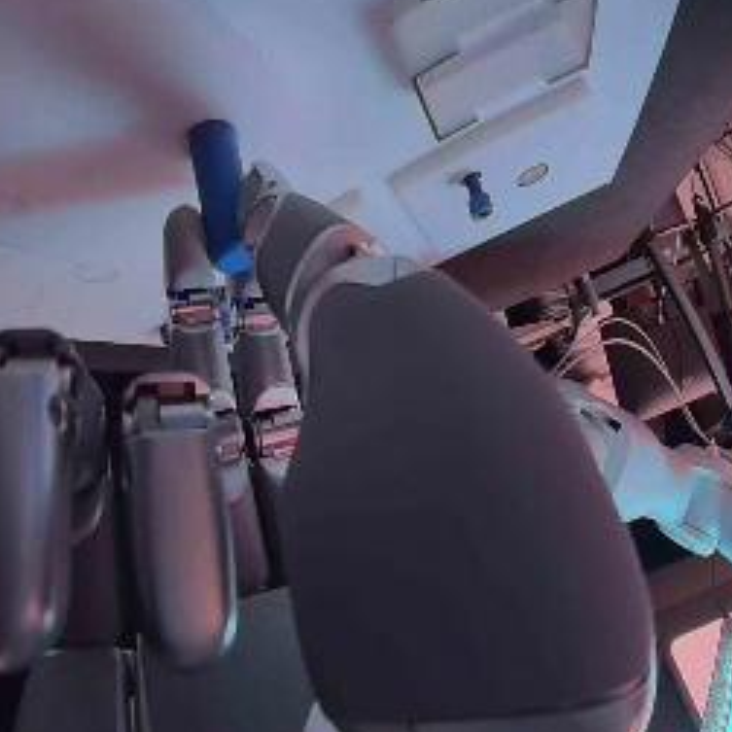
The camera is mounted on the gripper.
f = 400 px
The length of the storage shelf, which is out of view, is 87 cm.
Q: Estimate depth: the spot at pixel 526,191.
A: 25.1 cm.
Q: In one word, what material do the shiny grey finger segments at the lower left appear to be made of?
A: Metal
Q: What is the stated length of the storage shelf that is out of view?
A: 87 cm
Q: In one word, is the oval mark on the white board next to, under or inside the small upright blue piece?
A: Next
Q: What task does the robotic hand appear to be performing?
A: Grasping a blue cylinder
